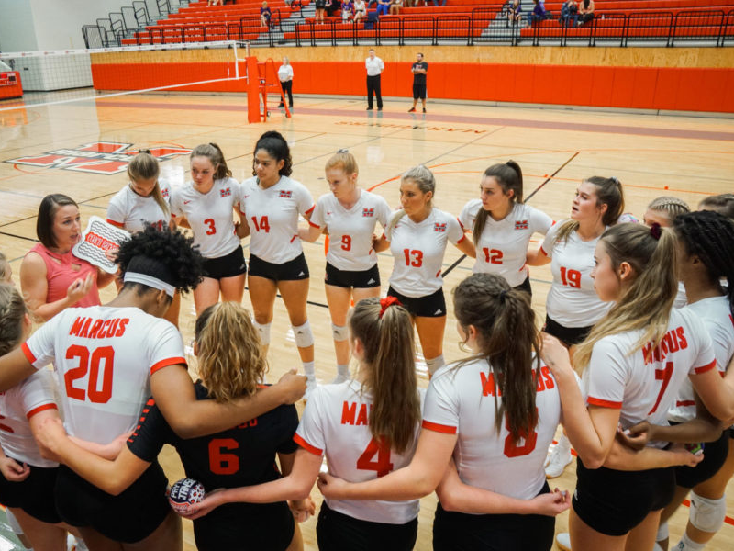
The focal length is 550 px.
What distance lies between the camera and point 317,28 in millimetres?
24164

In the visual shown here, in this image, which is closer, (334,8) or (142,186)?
(142,186)

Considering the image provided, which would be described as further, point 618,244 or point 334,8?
point 334,8

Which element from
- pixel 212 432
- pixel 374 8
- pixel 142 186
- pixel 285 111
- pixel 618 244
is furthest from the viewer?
pixel 374 8

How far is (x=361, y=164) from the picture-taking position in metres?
11.9

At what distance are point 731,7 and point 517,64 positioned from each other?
6635 millimetres

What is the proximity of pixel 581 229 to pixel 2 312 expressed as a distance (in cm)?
338

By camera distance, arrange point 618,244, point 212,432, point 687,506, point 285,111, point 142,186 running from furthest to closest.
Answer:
point 285,111
point 142,186
point 687,506
point 618,244
point 212,432

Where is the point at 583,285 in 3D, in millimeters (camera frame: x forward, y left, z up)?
(3647, -1429, -64)

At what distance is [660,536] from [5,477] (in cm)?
319

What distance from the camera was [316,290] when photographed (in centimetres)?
654

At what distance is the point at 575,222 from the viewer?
12.5ft

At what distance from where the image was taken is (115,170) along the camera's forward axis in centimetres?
1204

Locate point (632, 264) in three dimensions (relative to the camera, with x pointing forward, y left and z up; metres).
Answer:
(2.31, -1.11, 0.05)

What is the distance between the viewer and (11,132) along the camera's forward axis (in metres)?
17.1

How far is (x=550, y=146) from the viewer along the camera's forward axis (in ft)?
44.9

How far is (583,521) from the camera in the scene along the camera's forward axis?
7.73 feet

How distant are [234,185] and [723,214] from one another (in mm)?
3467

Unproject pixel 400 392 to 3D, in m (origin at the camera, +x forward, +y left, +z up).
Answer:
(1.99, -0.12, -0.43)

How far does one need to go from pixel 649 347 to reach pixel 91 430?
7.26 ft

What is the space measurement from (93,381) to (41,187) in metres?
10.4

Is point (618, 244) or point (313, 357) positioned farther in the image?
point (313, 357)

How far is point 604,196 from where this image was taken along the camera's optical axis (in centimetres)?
358
